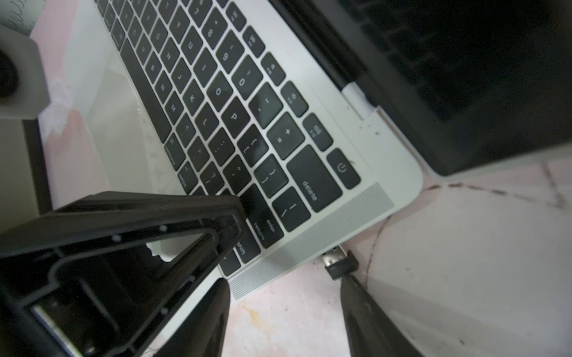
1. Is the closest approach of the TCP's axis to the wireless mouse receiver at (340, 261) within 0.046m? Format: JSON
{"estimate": true}
